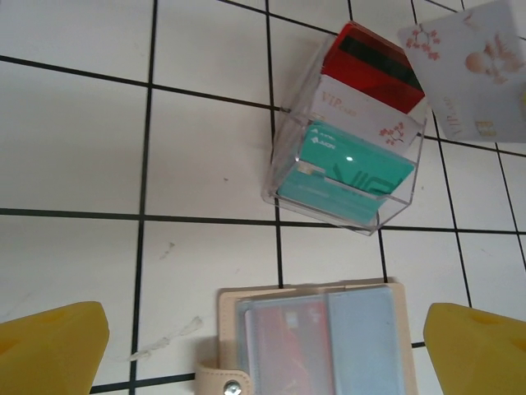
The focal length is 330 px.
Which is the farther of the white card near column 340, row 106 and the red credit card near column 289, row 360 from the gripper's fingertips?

the white card

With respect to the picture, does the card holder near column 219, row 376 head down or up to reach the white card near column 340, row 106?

up

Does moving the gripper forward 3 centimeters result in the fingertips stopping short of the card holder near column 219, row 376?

yes

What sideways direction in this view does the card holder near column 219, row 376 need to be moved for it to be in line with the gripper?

right

